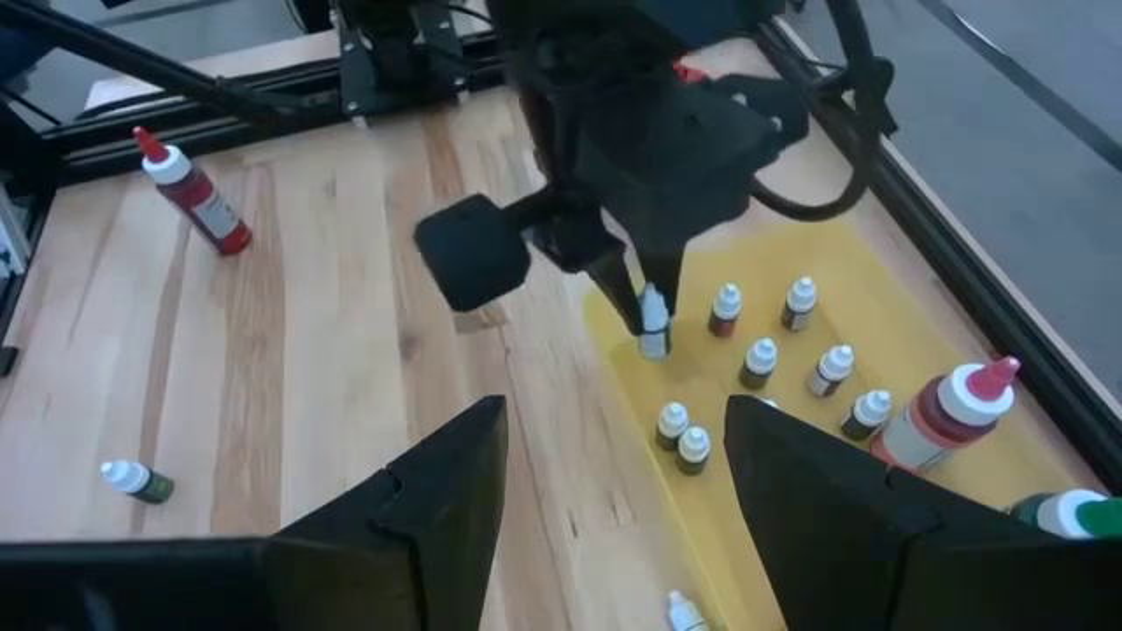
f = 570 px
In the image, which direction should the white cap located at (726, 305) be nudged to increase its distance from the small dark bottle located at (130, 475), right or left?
Right.
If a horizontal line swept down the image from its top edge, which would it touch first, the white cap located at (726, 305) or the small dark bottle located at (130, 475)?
The white cap.
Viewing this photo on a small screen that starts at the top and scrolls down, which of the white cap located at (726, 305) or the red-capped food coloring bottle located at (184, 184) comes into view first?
The red-capped food coloring bottle.
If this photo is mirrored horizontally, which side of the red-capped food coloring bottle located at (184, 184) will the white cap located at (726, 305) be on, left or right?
Left.
